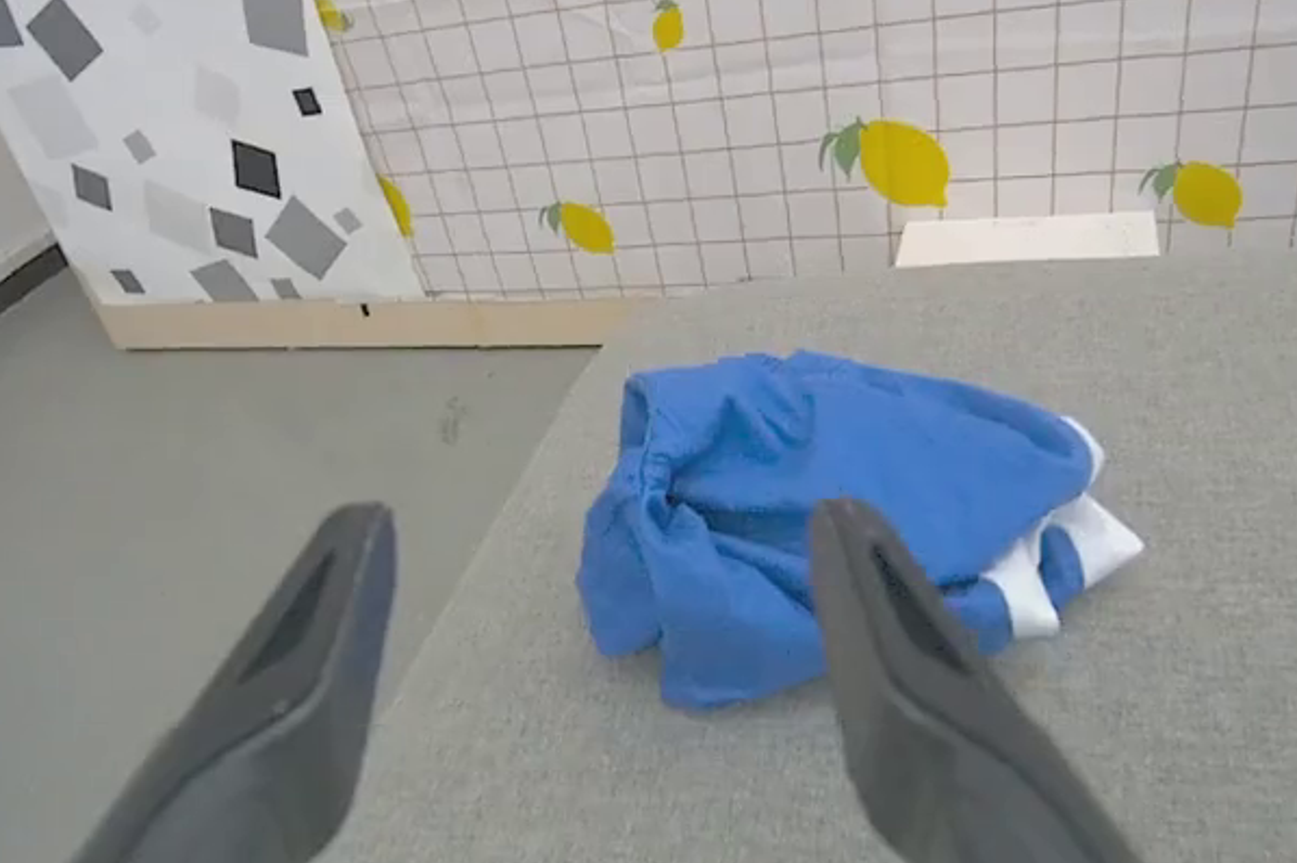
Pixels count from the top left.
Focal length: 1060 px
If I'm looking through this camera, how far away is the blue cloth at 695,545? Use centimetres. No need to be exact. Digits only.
30

